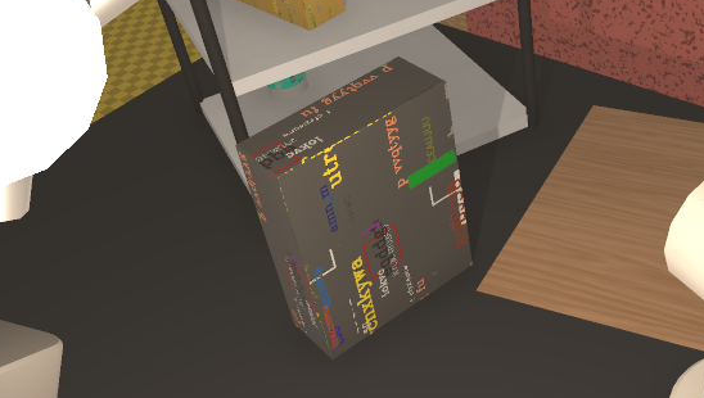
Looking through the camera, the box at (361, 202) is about 75 centimetres away.
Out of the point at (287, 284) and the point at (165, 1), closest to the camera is the point at (287, 284).
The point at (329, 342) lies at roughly 80 centimetres from the camera.
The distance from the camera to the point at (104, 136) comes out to 117 centimetres.
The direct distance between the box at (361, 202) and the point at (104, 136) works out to 52 centimetres.
